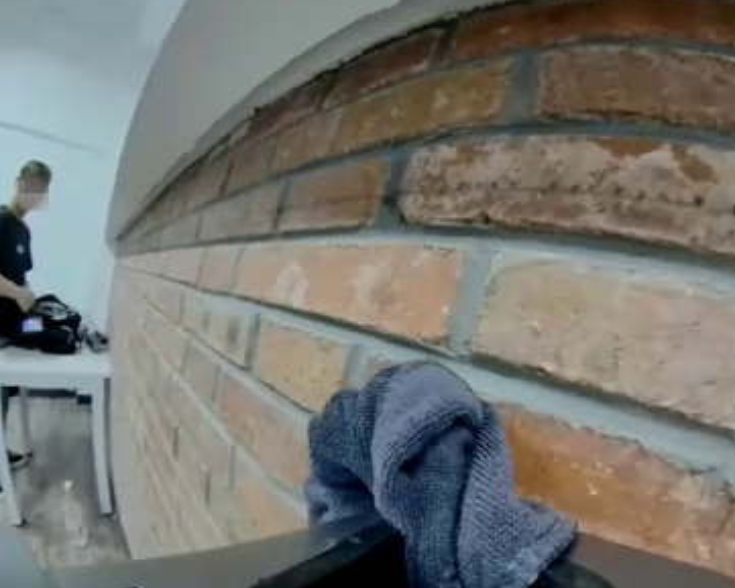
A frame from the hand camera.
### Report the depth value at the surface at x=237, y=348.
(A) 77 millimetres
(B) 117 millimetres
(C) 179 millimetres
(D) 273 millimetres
(D) 273 millimetres

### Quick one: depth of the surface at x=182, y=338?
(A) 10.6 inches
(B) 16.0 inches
(B) 16.0 inches

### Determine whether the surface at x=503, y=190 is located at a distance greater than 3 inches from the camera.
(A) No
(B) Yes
(B) Yes

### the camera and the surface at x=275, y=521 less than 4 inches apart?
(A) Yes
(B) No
(B) No

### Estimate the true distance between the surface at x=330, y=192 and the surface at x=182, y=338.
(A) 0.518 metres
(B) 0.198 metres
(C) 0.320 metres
(C) 0.320 metres

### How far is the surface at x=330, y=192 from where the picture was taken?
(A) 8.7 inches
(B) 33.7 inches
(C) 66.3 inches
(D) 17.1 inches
(A) 8.7 inches

